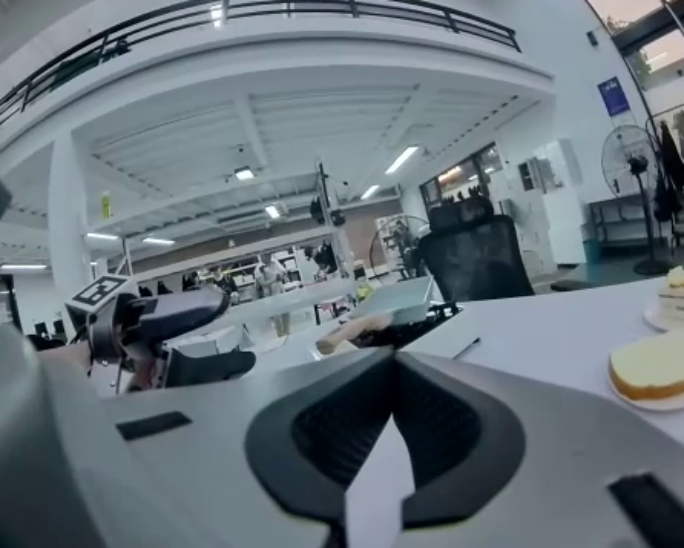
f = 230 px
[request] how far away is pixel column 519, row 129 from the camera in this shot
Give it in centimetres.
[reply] 261.1
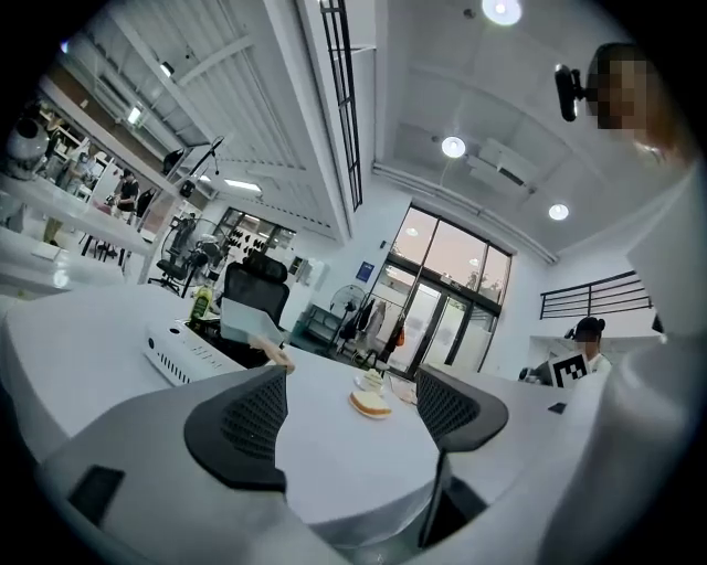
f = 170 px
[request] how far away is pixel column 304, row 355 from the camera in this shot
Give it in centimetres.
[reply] 74.1
